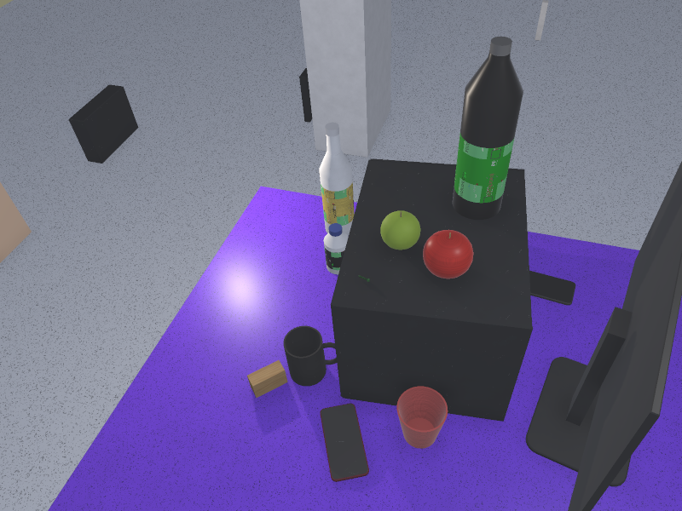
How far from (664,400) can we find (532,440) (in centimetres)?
27.6

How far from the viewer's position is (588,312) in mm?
1199

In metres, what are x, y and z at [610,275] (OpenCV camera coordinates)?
(0.612, 0.045, 1.266)

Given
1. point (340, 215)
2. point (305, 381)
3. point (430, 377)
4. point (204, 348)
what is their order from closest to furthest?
1. point (430, 377)
2. point (305, 381)
3. point (204, 348)
4. point (340, 215)

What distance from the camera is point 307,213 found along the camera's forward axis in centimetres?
147.3

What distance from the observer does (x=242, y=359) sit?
1165 mm

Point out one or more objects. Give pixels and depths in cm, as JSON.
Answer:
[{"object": "mug", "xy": [305, 346], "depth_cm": 113.7}, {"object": "cup", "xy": [421, 416], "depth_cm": 104.3}, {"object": "monitor", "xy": [619, 370], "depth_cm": 78.2}, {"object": "bottle", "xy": [335, 247], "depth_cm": 125.4}]

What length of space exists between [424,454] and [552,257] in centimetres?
58.5

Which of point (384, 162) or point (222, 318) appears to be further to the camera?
point (222, 318)

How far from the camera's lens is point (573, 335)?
116.1cm

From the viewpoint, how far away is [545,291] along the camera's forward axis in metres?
1.234

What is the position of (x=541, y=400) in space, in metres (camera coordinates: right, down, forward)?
(0.378, 0.274, 1.051)

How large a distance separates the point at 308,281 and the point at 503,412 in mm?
523

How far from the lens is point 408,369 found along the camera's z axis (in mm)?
972

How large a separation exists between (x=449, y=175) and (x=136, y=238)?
6.938 ft

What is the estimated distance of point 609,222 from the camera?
8.845 feet

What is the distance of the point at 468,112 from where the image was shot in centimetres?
87.3

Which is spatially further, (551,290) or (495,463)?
(551,290)
